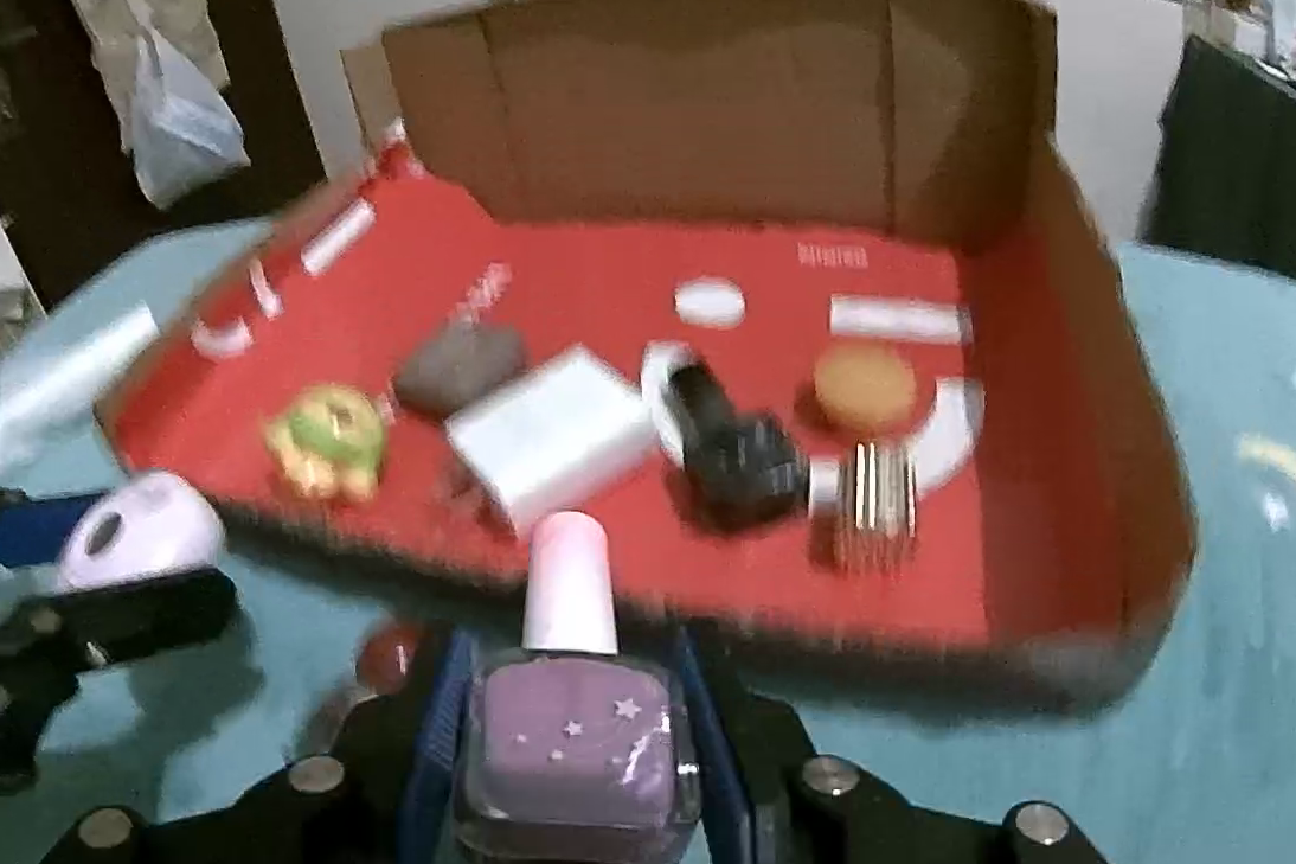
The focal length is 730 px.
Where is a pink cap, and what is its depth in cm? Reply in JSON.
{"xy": [569, 576], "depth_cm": 12.6}
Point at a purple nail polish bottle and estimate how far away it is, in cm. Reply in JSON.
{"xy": [576, 769], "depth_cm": 9.8}
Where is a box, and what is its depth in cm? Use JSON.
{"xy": [872, 127], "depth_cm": 30.5}
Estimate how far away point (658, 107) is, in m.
0.344
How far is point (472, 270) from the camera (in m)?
0.389
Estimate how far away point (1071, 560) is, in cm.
17.2
